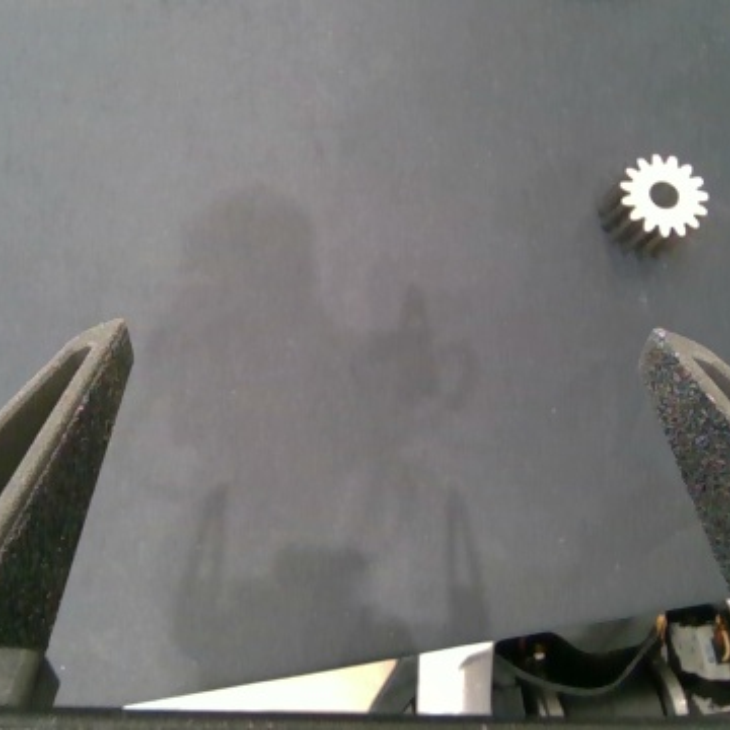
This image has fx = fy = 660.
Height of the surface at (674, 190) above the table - 0.9 in
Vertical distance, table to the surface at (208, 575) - 0.0 in
